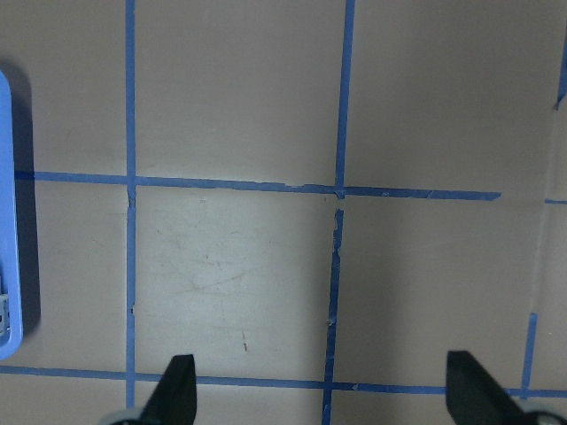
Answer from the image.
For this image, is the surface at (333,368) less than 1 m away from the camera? yes
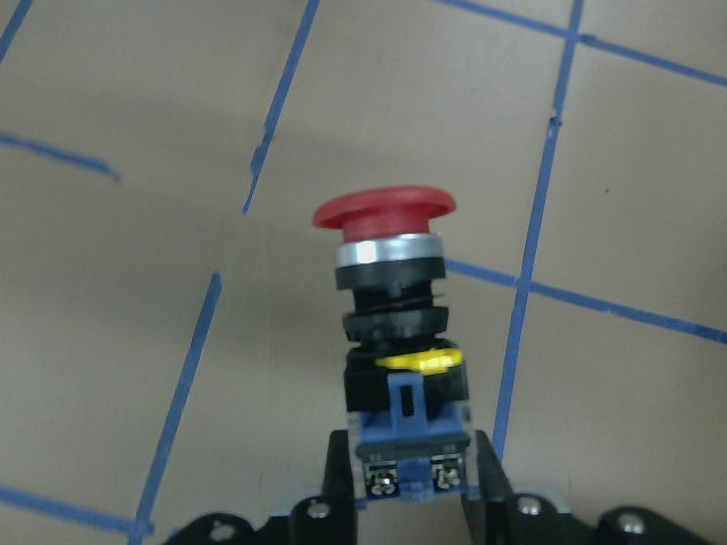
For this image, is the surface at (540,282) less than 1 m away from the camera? yes
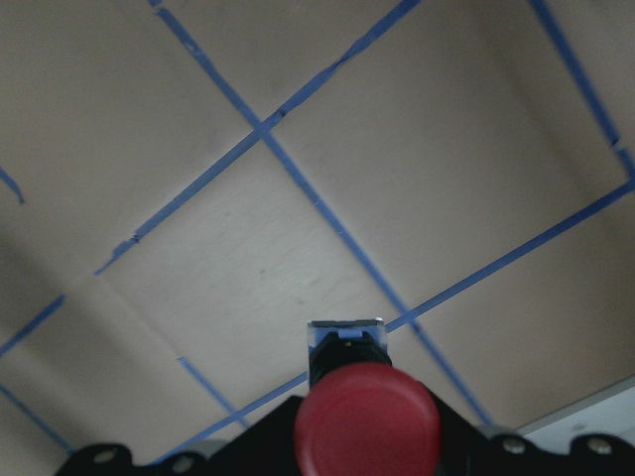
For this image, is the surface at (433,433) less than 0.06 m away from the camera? no
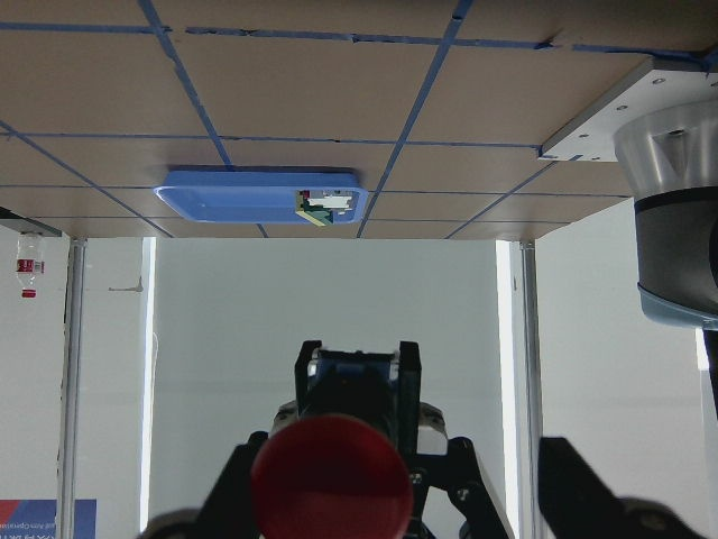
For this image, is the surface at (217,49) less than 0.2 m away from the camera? no
